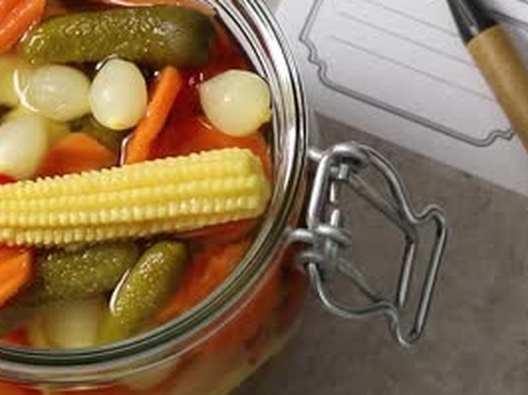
<question>Calculate the distance from the yellow corn cob at (88,201) to the green pickle at (124,36).</question>
<answer>Roughly 4.3 cm</answer>
<question>How far is the metal latch on jar at (338,239) from where the picture was taken?</question>
<answer>Roughly 40.1 cm</answer>
<question>Is pixel (334,50) nearer the camera than the pearl onion at (118,94) is? True or false?</question>
<answer>False</answer>
<question>Distance, pixel (334,50) to the metal latch on jar at (338,239)?</question>
<answer>Roughly 13.2 cm</answer>
<question>For pixel (169,135) and pixel (467,193), which is farther from the camera?</question>
<answer>Pixel (467,193)</answer>
